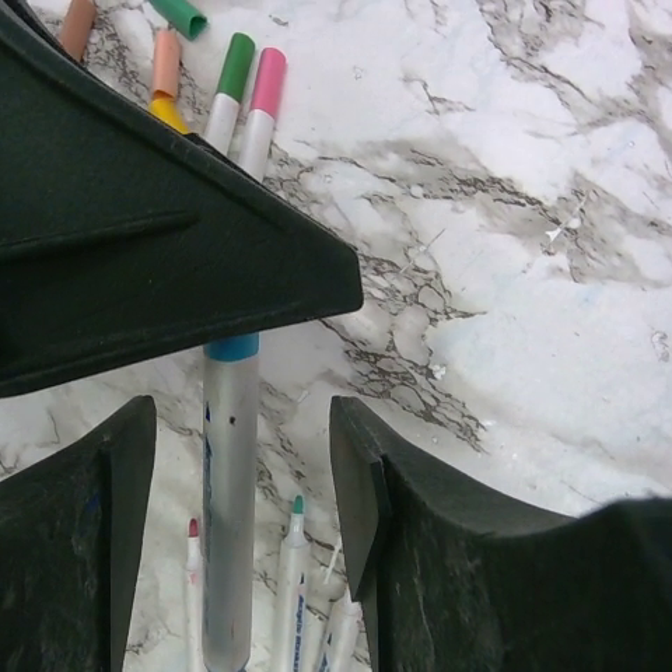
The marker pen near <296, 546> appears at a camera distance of 23.3 cm.
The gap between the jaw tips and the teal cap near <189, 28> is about 20.2 cm.
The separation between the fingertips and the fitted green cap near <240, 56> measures 17.9 cm.
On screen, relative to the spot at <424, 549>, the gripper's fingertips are higher.
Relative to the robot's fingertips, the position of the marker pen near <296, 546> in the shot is lower.
